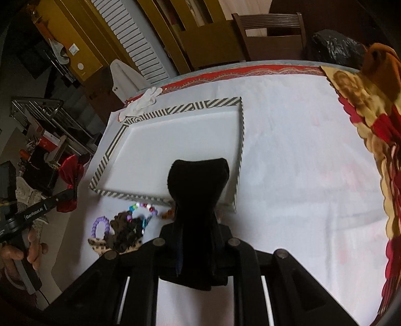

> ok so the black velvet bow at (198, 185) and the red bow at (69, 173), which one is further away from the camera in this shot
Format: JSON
{"result": "red bow"}
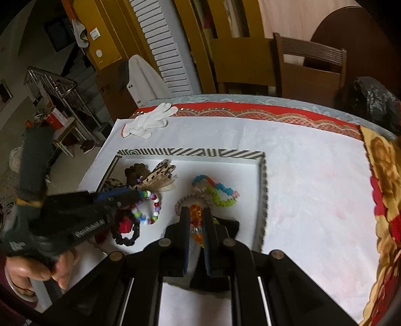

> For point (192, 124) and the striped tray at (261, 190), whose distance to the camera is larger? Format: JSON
{"result": "point (192, 124)"}
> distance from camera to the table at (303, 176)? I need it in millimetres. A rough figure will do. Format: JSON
{"result_mm": 245}
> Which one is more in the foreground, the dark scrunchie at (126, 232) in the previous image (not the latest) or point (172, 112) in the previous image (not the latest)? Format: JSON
{"result": "dark scrunchie at (126, 232) in the previous image (not the latest)"}
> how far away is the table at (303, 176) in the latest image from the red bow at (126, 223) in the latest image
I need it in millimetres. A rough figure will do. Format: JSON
{"result_mm": 336}
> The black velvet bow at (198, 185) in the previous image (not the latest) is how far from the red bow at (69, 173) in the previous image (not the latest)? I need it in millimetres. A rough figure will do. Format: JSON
{"result_mm": 238}
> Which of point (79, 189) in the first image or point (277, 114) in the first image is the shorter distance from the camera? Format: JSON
{"result": "point (277, 114) in the first image"}
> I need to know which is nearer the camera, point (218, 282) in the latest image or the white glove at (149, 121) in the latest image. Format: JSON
{"result": "point (218, 282) in the latest image"}
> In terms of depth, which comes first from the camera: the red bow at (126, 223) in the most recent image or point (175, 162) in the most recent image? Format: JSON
{"result": "red bow at (126, 223) in the most recent image"}
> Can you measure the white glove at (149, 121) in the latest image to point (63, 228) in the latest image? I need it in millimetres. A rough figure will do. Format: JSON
{"result_mm": 413}
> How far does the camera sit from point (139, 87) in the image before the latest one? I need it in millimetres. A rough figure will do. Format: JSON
{"result_mm": 915}
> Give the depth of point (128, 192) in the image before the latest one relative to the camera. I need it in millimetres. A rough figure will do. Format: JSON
{"result_mm": 303}
